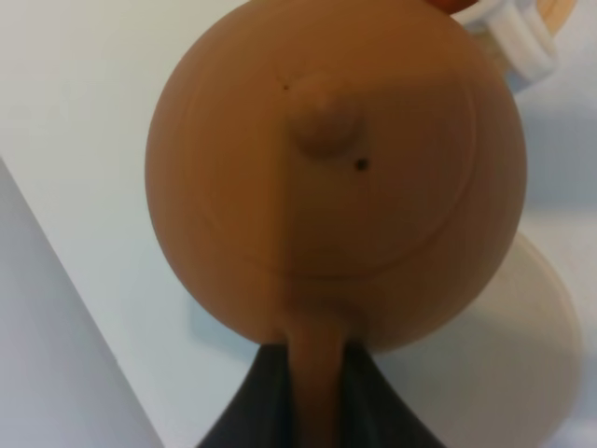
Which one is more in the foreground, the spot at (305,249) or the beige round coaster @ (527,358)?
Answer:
The spot at (305,249), by the look of it.
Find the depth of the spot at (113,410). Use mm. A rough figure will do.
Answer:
The depth is 337mm.
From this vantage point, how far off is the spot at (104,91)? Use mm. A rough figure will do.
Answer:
Looks like 263mm.
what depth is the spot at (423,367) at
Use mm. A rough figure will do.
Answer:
The camera is 208mm from the spot at (423,367).
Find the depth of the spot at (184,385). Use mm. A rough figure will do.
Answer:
Roughly 304mm from the viewpoint.
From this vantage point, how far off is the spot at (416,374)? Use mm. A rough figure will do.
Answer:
Estimated at 211mm.
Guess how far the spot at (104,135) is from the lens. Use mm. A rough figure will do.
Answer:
The spot at (104,135) sits about 274mm away.
